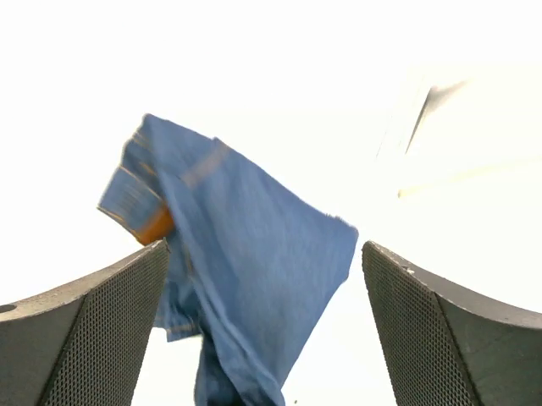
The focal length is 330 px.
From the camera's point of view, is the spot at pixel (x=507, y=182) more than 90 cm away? No.
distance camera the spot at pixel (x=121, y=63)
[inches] Looks like 17 in.
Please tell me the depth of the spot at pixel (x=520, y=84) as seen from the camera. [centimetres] The camera is 51 cm from the spot at pixel (x=520, y=84).
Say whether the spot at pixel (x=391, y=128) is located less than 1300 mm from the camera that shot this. Yes.
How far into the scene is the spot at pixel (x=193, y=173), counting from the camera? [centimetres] Estimated at 30 cm.
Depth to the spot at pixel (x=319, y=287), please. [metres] Its depth is about 0.36 m.
